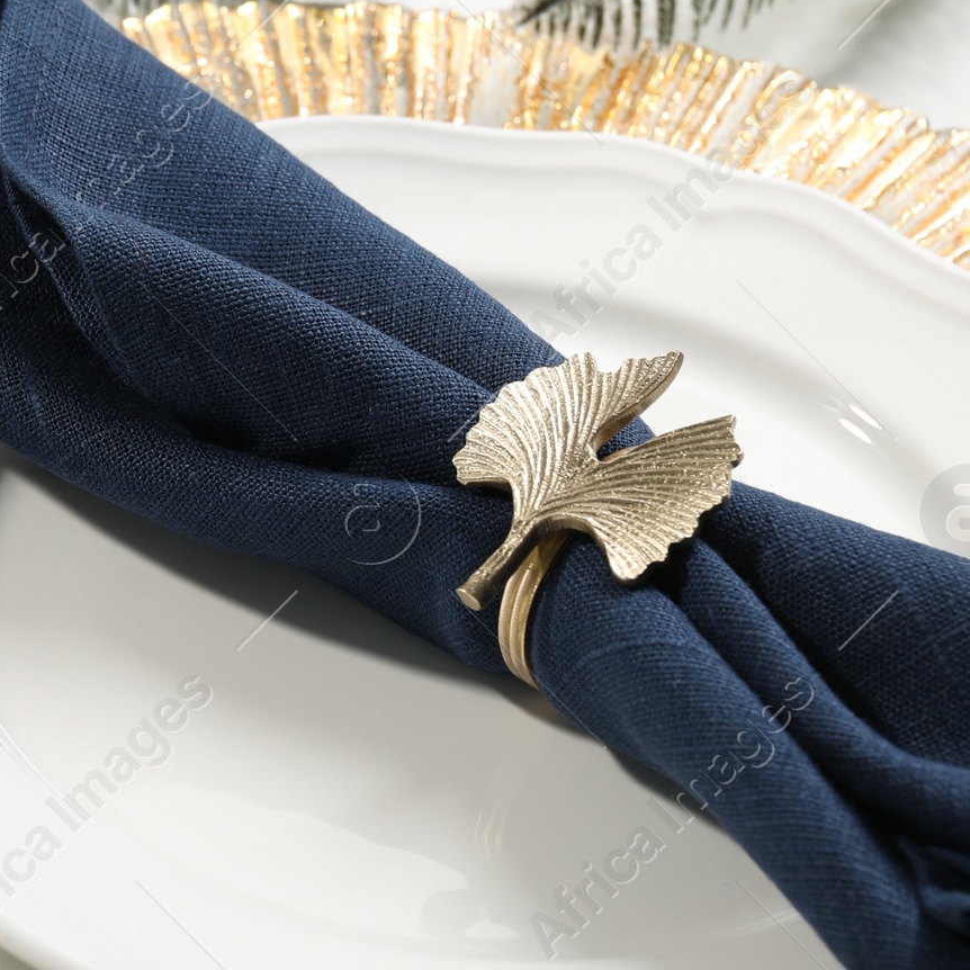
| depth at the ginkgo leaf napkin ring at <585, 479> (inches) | 20.2 |
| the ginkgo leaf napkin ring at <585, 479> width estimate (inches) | 1.9 |
